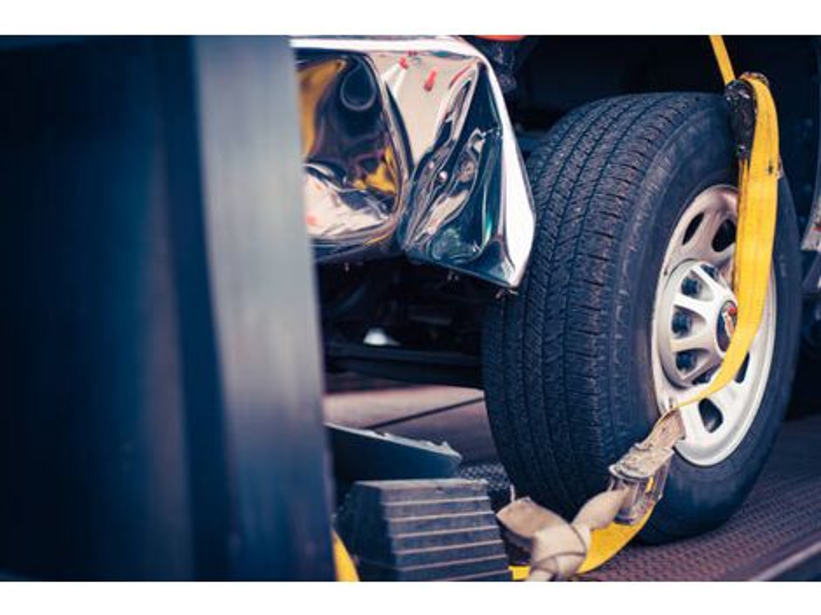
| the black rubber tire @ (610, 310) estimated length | 2.4 ft. |
